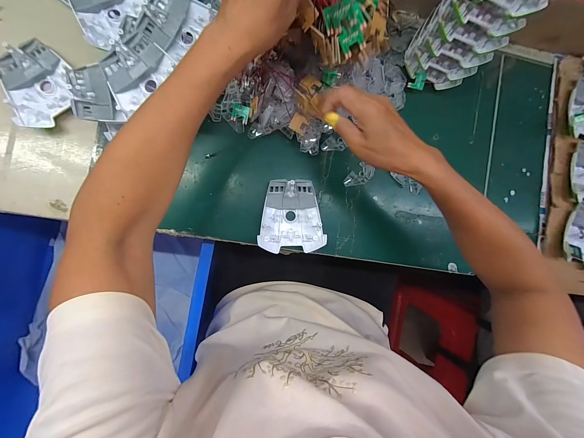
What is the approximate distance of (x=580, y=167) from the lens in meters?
0.467

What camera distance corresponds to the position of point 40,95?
0.353 meters

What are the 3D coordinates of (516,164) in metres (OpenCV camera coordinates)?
(0.404, -0.098, 0.461)

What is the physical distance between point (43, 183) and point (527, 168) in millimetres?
788

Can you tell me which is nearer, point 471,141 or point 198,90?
point 198,90

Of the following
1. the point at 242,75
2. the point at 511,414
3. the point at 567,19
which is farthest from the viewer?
the point at 567,19

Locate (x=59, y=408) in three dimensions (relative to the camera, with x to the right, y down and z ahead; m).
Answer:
(-0.138, 0.112, 0.152)

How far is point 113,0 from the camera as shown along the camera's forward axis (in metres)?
0.346

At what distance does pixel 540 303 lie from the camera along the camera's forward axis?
0.278 meters

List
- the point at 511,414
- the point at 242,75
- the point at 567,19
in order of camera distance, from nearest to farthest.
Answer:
the point at 511,414
the point at 242,75
the point at 567,19

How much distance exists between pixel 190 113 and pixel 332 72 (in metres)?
0.243

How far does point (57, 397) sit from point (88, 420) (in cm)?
2.5

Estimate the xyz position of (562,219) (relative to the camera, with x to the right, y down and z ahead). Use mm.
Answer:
(483, 1, 457)

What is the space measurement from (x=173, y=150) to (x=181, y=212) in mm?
171

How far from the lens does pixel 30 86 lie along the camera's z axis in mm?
351

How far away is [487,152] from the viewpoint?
45.8 cm

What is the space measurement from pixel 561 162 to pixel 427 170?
390 millimetres

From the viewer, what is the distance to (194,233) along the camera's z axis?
1.273ft

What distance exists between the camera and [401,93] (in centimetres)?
42.2

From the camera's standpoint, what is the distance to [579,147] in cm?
46.1

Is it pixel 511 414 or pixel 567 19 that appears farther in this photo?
pixel 567 19

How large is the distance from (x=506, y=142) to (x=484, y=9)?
0.227 meters

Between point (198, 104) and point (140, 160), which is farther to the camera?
point (198, 104)
